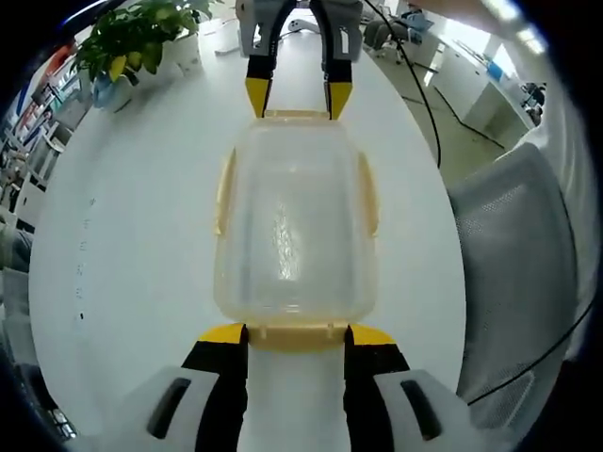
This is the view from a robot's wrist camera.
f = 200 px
From the camera's point of view, is the point at (225, 308) more than 35cm away? (Y/N)

N

From this vantage point, how far off is the point at (385, 170)? Give it in cm. Number only.

23.7

depth check: the point at (428, 185) vs the point at (419, 324), which is farther

point at (428, 185)

What's the distance from my viewpoint to the point at (427, 303)? Give it in cm. Number only.

18.6

Please determine how far apart the point at (419, 324) and the point at (165, 297) are. Give it in cm. Number only.

29.2

Compute the depth of the point at (165, 297) in camera coordinates. Give it in cm. Number only.

18.3

